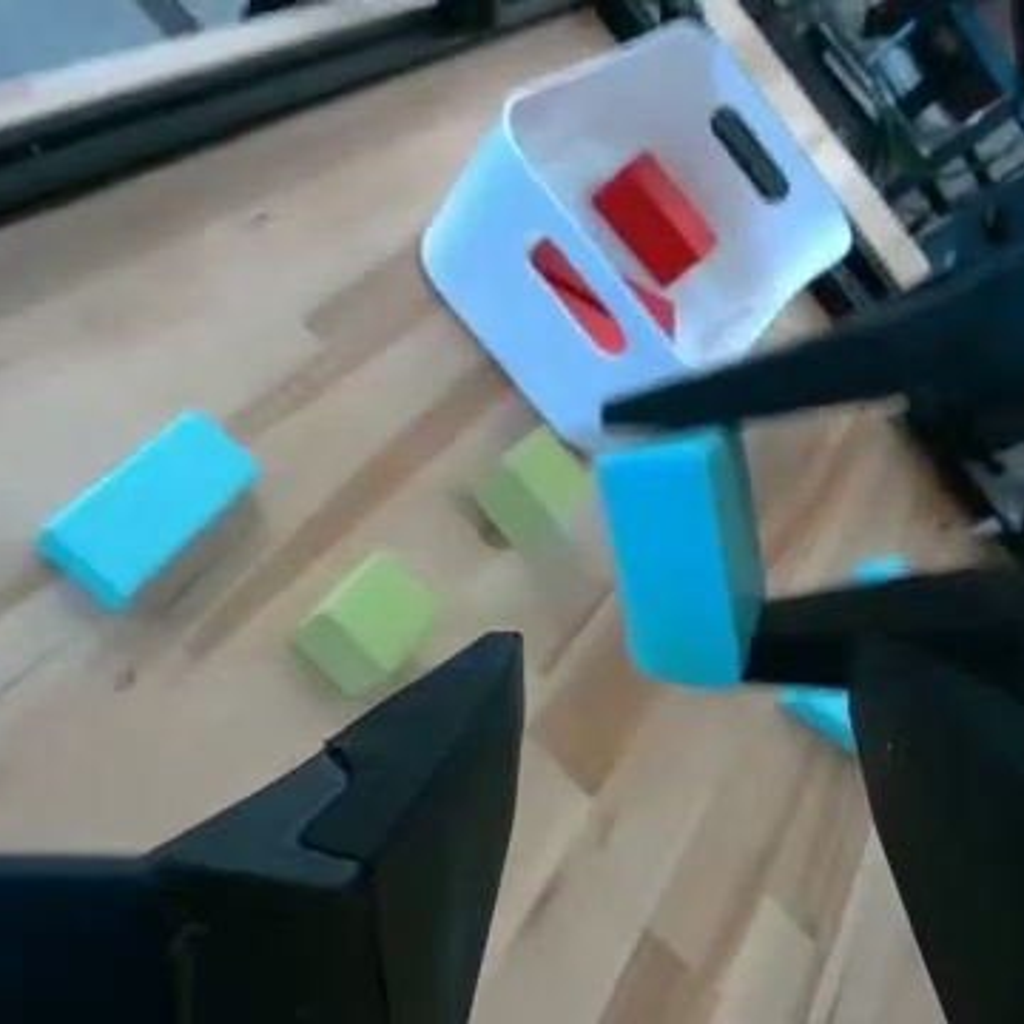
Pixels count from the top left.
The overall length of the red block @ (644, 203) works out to 57 millimetres.
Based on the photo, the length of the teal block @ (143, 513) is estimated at 60 millimetres.
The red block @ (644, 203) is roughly 39 millimetres across.
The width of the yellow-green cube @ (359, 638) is 40 millimetres.
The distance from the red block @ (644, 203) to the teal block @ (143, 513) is 289 millimetres.
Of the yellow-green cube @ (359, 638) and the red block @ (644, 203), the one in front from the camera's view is the yellow-green cube.
